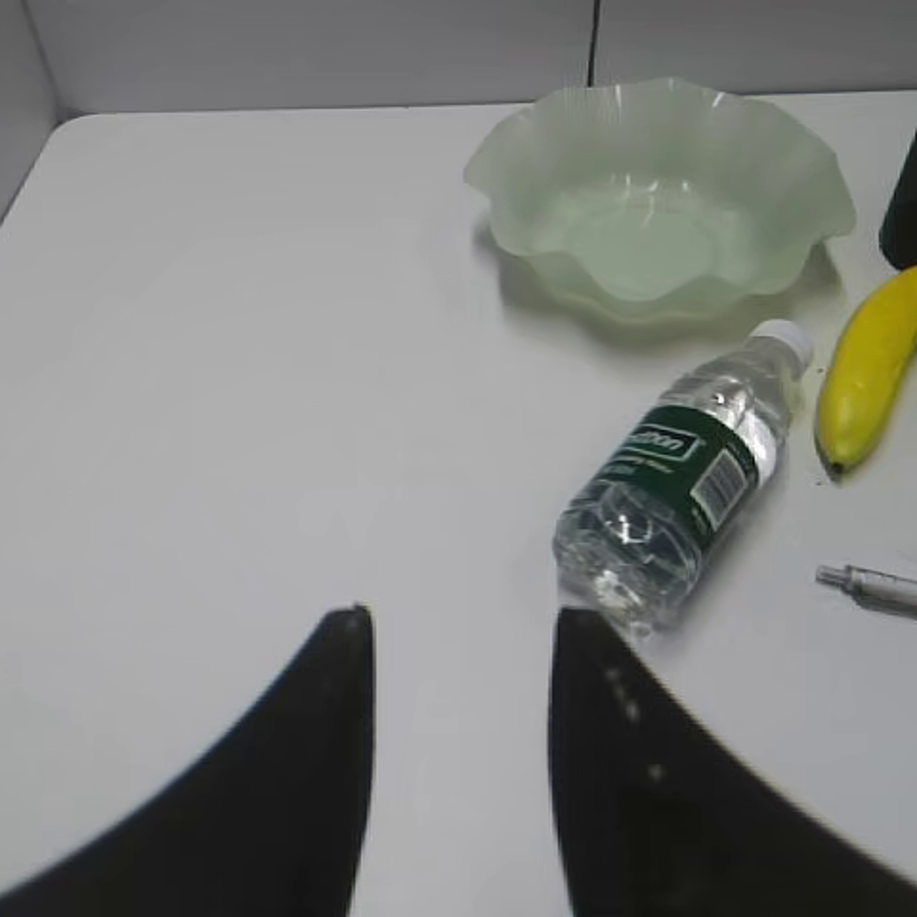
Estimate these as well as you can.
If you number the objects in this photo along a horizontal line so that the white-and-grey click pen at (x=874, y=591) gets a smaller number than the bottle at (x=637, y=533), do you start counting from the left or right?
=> Right.
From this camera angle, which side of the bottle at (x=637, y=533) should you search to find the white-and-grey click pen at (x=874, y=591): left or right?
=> Right.
